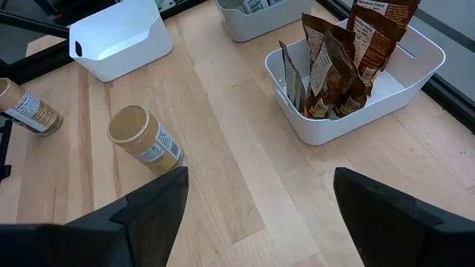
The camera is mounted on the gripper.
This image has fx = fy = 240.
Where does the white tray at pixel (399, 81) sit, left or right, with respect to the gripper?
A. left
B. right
B. right
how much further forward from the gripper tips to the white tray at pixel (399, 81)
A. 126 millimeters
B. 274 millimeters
B. 274 millimeters
